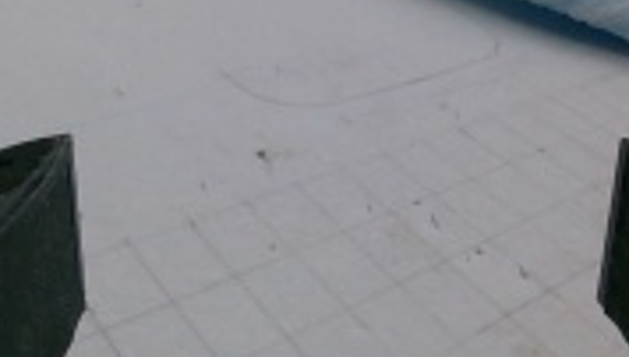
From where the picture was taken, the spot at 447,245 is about 0.24 m away.
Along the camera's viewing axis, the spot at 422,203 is 0.25 m out.
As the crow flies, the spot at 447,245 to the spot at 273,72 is 0.10 m.
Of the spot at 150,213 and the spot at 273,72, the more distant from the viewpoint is the spot at 273,72.
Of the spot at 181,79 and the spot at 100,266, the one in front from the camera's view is the spot at 100,266.
